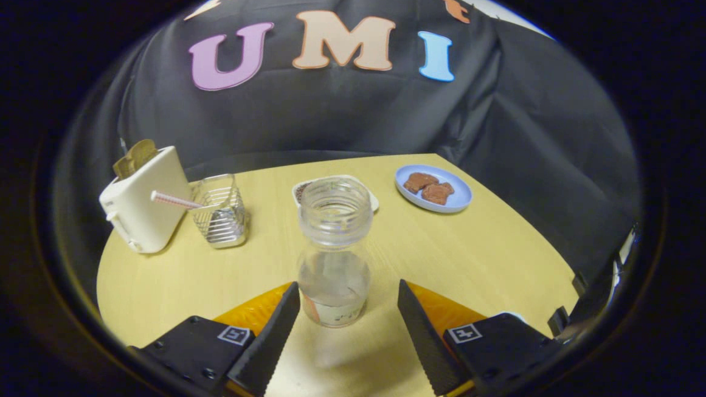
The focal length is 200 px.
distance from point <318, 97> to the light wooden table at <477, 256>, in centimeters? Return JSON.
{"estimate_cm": 65.0}

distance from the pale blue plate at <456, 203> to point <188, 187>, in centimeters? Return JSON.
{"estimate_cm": 62.1}

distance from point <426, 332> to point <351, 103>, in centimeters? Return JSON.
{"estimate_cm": 69.7}

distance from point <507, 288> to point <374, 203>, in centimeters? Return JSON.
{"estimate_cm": 30.2}

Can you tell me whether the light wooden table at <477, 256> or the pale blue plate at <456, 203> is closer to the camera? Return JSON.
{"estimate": "light wooden table"}

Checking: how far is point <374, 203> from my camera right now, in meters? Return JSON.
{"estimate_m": 0.379}

